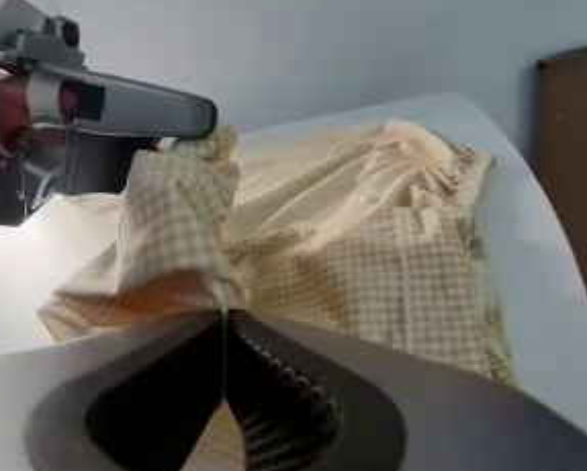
In the comparison between the pants seen at (x=383, y=232) and the spot at pixel (x=350, y=39), the closer to the camera is the pants seen at (x=383, y=232).
In the comparison between the spot at pixel (x=383, y=306) and the spot at pixel (x=3, y=41), the closer to the camera is the spot at pixel (x=3, y=41).
In the comparison between the spot at pixel (x=25, y=50) and the spot at pixel (x=469, y=21), the closer to the camera is the spot at pixel (x=25, y=50).
A string stretched from the spot at pixel (x=25, y=50) to the pants seen at (x=383, y=232) would measure 10.0 inches.
Along the camera's viewing axis, the spot at pixel (x=438, y=310) is 7.3 inches out.
Looking through the camera, the spot at pixel (x=438, y=275) is about 7.8 inches away.
The spot at pixel (x=438, y=275) and the spot at pixel (x=350, y=39) are 21.2 inches apart.
distance from the spot at pixel (x=438, y=310) to the spot at pixel (x=383, y=306) is roughly 1.3 inches
